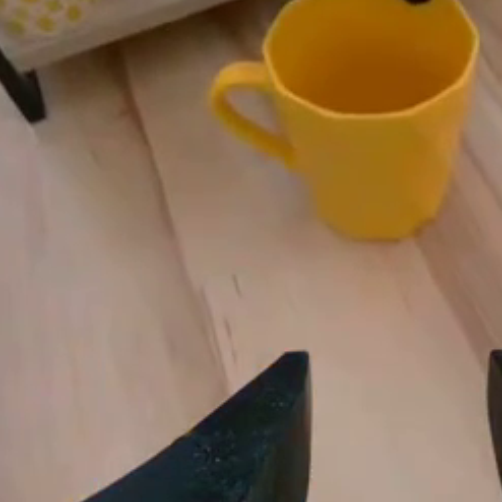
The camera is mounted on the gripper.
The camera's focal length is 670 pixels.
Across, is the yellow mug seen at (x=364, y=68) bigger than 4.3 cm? Yes.
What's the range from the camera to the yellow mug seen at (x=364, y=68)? ~31.7 cm.
